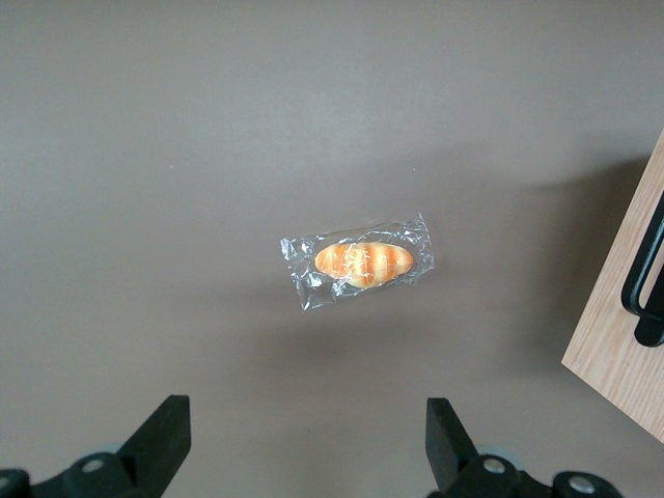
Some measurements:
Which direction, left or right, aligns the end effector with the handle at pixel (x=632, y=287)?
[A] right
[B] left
A
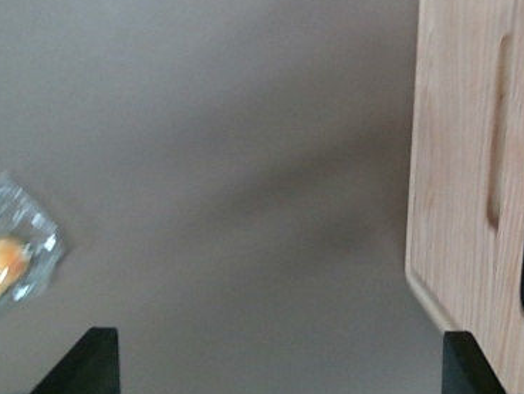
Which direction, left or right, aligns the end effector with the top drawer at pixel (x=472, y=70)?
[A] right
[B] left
A
